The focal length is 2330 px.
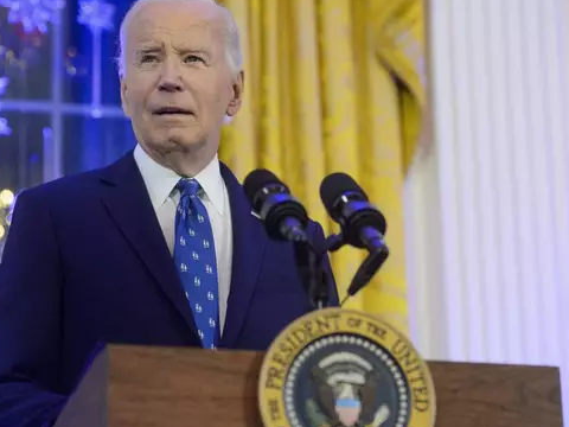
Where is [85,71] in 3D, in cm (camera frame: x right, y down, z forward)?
(-55, -39, 639)

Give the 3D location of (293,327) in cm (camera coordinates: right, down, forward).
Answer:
(1, 13, 261)

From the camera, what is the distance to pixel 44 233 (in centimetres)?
379

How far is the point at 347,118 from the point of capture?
234 inches

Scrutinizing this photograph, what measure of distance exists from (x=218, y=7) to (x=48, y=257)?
0.74 meters

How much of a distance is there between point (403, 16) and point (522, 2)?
18.0 inches

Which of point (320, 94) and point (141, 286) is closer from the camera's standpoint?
point (141, 286)

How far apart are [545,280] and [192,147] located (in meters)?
2.23

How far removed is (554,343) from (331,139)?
0.79 m

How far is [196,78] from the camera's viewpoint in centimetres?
409

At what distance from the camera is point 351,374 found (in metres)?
2.62

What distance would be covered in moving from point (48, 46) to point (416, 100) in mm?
1059

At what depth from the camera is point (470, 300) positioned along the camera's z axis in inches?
239

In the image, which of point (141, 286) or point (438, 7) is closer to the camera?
point (141, 286)

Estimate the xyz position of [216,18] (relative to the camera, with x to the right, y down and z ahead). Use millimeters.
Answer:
(-123, -353, 4213)

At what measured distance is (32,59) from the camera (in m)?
6.38

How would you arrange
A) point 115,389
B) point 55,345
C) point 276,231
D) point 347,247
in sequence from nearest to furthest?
point 115,389 < point 276,231 < point 55,345 < point 347,247

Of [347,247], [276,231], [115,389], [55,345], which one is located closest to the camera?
[115,389]

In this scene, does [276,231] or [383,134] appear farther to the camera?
[383,134]

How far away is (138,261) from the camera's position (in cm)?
374

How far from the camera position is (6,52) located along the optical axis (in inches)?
250

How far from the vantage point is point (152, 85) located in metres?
4.03

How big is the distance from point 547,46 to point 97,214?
280cm
